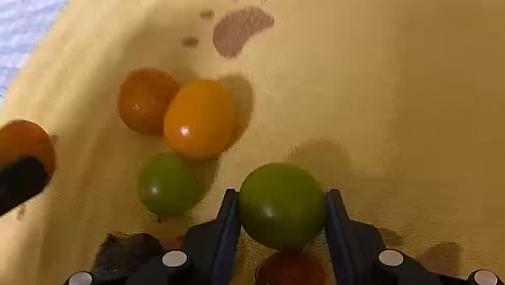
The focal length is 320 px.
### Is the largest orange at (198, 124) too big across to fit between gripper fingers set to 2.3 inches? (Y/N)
N

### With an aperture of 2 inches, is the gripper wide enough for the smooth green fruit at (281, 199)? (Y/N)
Y

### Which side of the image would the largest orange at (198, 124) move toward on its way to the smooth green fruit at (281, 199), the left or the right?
Right

